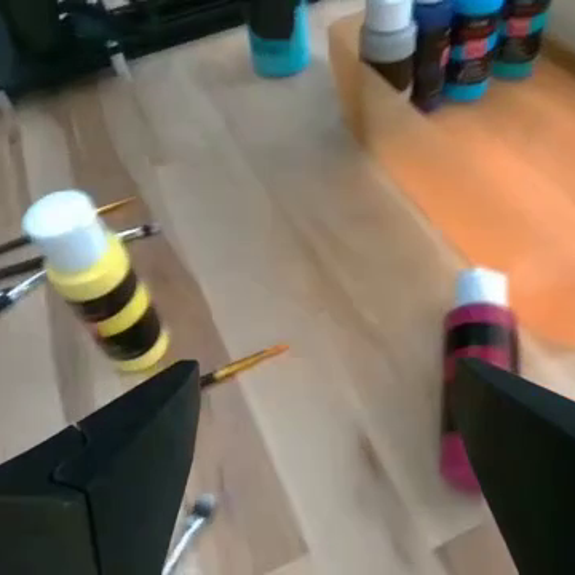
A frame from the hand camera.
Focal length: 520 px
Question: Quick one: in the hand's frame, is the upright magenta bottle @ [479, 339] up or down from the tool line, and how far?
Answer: down by 1.7 inches

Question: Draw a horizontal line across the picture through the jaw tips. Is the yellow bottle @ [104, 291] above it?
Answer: yep

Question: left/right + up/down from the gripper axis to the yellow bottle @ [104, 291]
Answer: left by 3.5 inches and down by 0.9 inches

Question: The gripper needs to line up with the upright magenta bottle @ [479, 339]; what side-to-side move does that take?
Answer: right by 2.9 inches

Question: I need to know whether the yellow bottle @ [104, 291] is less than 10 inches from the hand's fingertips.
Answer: yep

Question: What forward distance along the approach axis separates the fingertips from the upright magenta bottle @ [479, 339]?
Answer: around 4.2 inches

